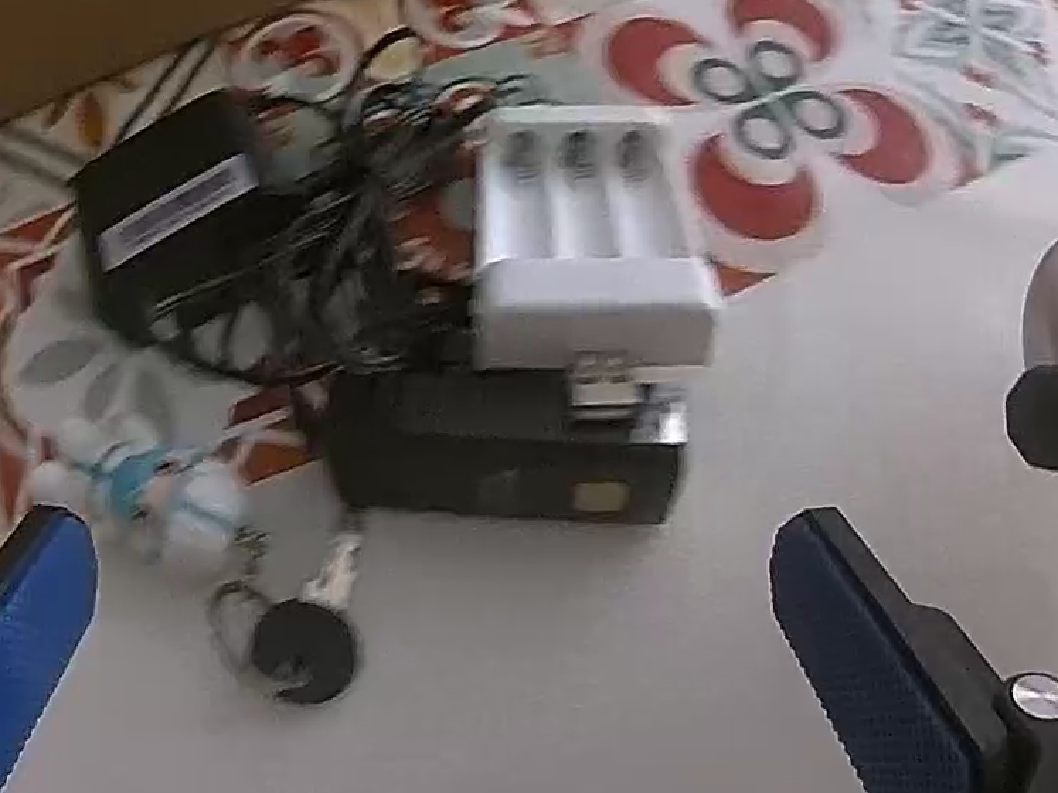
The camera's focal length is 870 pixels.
[INFO] gripper opening for the white adapter at (594, 265): 0.05 m
[INFO] line length the white adapter at (594, 265) to the key at (302, 643): 0.10 m
[INFO] measured depth of the white adapter at (594, 265): 0.17 m
